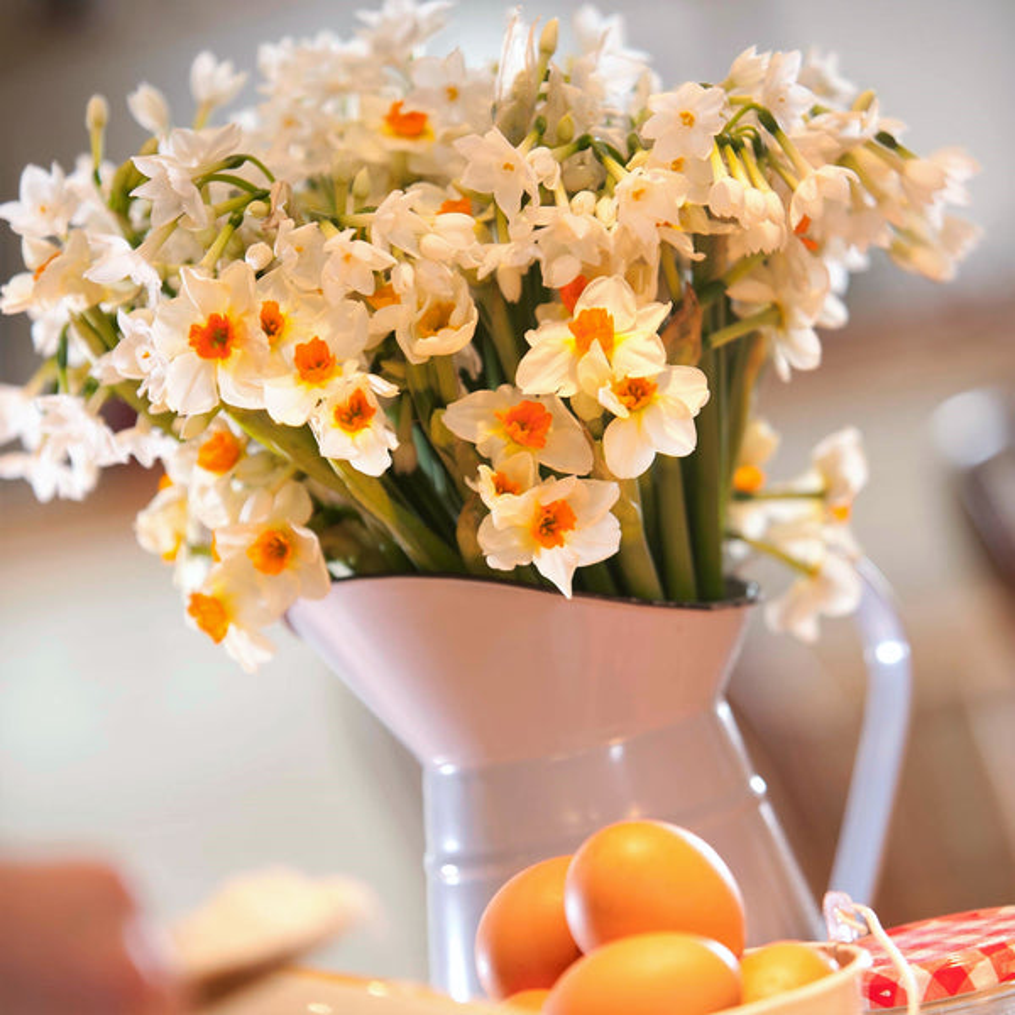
depth reading for the jug rim = 65.2 cm
which nearer the cream narcissus flower located at (212,342) vs the jug handle = the cream narcissus flower
spatial distance the jug rim located at (707,606) to the point at (506,638) = 7.1 cm
straight-line distance the cream narcissus flower located at (212,342) to the jug handle located at (873,738) = 30.3 cm
the green stem located at (352,489) camera range = 60.6 cm
depth order the point at (506,638) vs the orange egg located at (650,887) - farther = the point at (506,638)
the point at (653,173) z distance from camera = 58.0 cm
